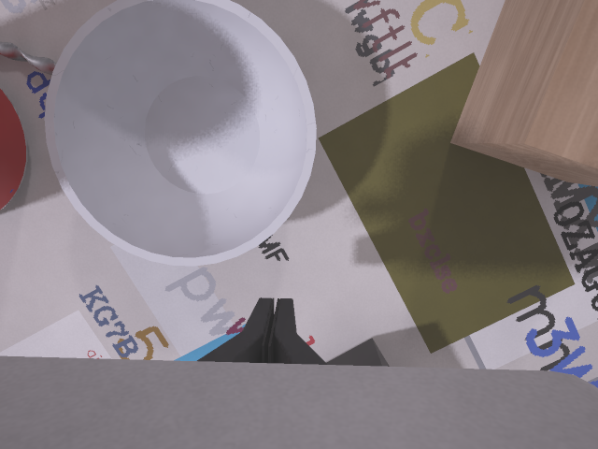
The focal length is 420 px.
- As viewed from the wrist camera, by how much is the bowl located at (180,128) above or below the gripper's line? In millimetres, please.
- The tool-frame vertical offset from the gripper line to the bowl located at (180,128) comes out to 61mm up.
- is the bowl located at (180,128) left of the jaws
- Yes
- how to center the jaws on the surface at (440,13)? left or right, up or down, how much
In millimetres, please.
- To center the surface at (440,13) on the tool axis, the gripper moves 61mm to the right and 104mm up.
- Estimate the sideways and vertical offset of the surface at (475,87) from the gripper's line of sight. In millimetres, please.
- Aiming the tool tip at the surface at (475,87) without moving forward requires 75mm to the right and 77mm up.
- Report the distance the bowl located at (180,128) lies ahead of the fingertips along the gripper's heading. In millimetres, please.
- The forward offset of the bowl located at (180,128) from the gripper's fingertips along the gripper's axis is 38mm.
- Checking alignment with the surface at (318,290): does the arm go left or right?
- The side of the gripper that the surface at (318,290) is on is the right.
